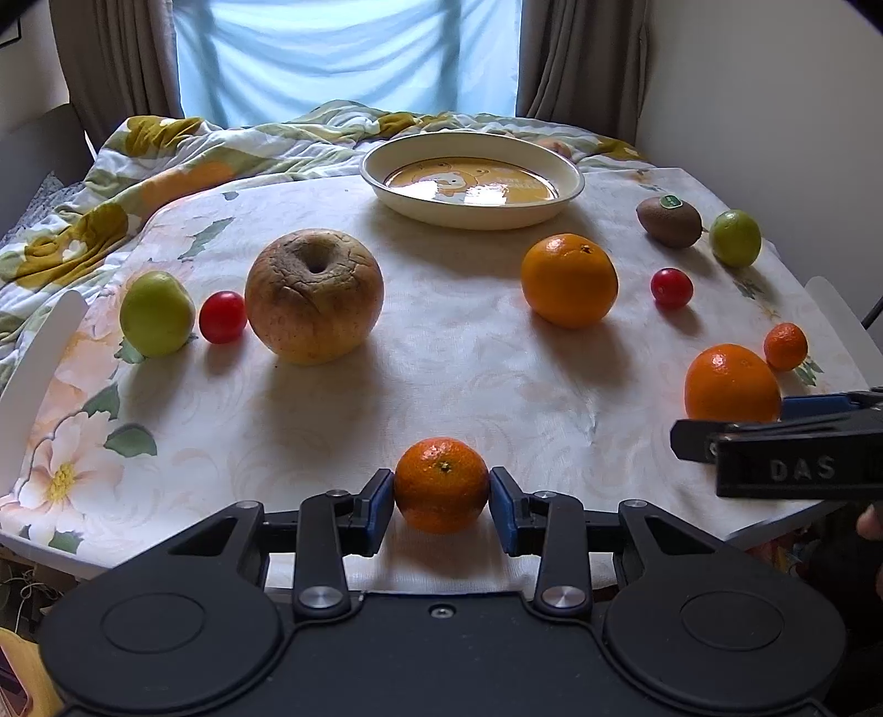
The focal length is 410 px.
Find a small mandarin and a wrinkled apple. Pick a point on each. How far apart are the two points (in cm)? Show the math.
Small mandarin: at (442, 484), depth: about 13.3 cm
Wrinkled apple: at (313, 295), depth: about 16.9 cm
Gap across the image: about 9.0 cm
Depth gap = 16.9 - 13.3 = 3.6 cm
Total distance = sqrt(gap across the image^2 + depth gap^2) = sqrt(9.0^2 + 3.6^2) = 9.7 cm
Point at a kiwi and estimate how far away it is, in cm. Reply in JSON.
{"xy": [669, 221], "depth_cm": 28.7}
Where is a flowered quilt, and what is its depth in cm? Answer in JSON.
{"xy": [166, 160], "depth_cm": 73.9}
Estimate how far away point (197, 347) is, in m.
0.22
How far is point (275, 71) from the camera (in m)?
1.09
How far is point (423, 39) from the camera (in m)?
1.08
